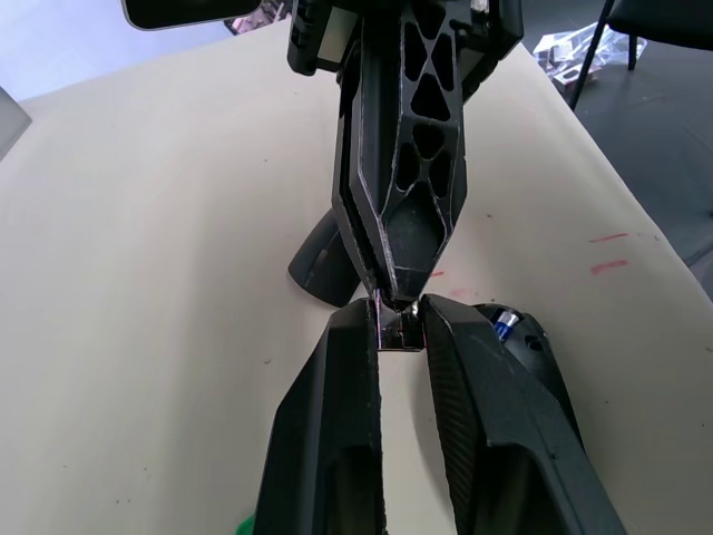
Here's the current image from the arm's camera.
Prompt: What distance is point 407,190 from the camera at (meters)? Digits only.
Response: 0.103

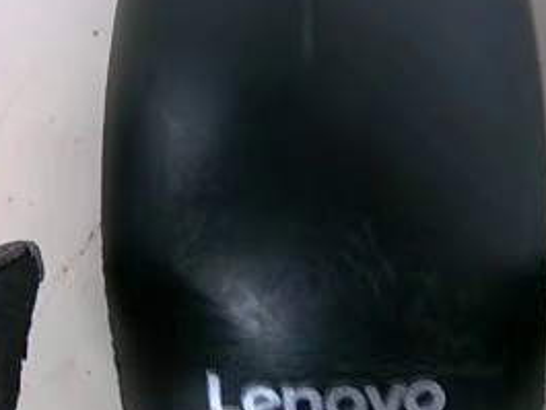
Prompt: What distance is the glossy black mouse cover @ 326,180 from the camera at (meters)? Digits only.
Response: 0.098

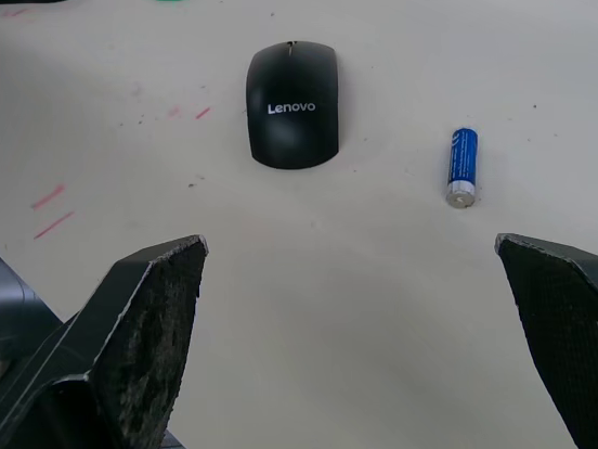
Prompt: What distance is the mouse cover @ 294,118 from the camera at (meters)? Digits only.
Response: 0.231

